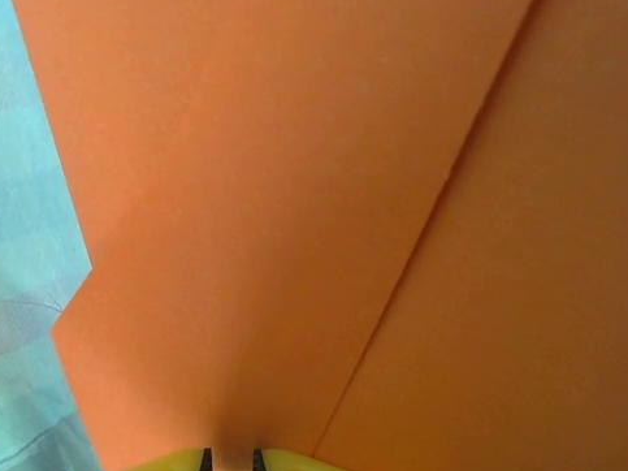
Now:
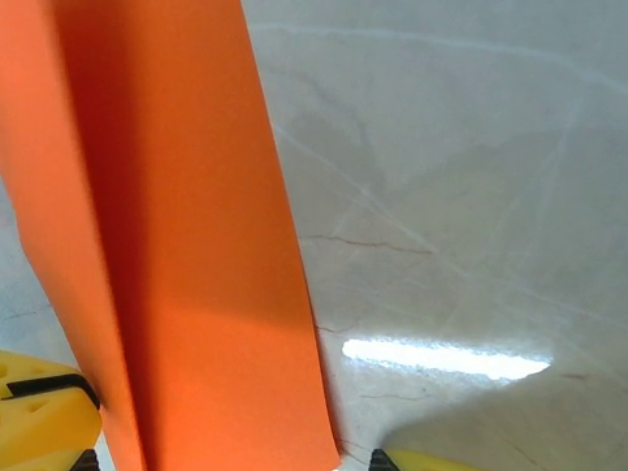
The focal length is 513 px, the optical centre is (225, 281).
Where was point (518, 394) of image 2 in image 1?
out of view
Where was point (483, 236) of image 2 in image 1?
out of view
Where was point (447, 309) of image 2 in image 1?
out of view
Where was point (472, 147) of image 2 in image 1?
out of view
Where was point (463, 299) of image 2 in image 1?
out of view
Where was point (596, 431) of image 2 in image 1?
out of view
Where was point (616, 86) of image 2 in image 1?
out of view
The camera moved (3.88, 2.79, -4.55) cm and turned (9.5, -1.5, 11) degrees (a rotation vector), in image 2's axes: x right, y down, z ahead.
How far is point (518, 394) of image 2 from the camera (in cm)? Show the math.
In image 1: out of view, so can't triangulate
Depth ≈ 7.0 cm
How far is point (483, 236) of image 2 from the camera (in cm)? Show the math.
In image 1: out of view, so can't triangulate
Depth ≈ 6.5 cm
